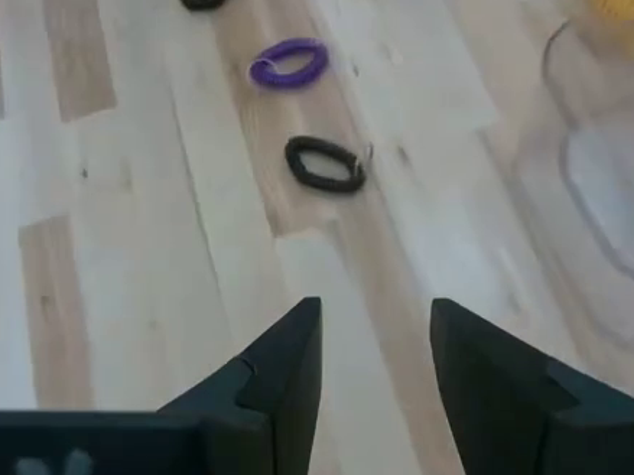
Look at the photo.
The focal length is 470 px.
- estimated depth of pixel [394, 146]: 321 millimetres.
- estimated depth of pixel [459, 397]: 88 millimetres.
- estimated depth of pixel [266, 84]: 346 millimetres.
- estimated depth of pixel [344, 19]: 357 millimetres.
